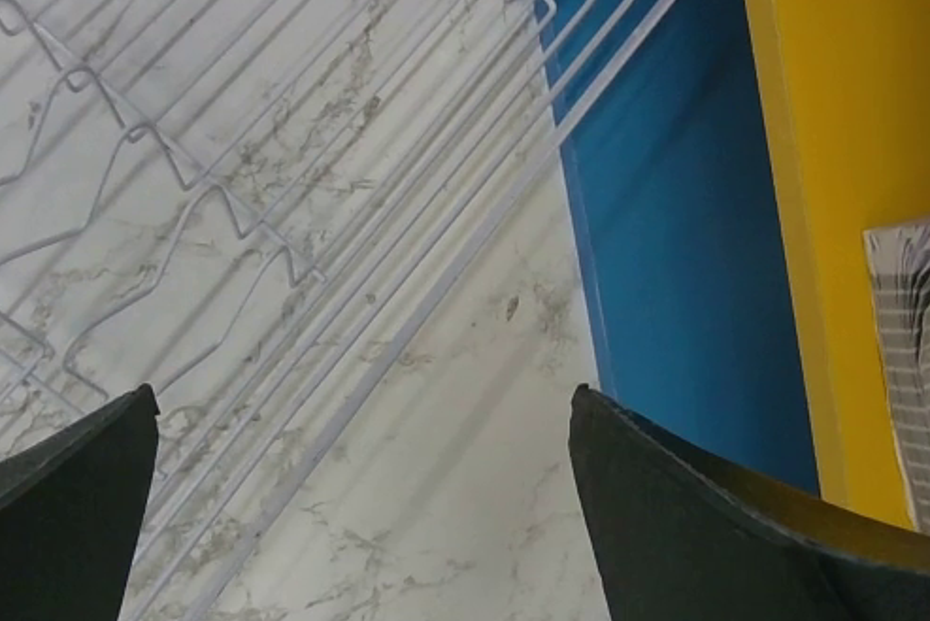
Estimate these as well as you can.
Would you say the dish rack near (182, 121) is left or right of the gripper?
Left.
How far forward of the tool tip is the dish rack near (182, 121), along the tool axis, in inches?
8.0 inches.
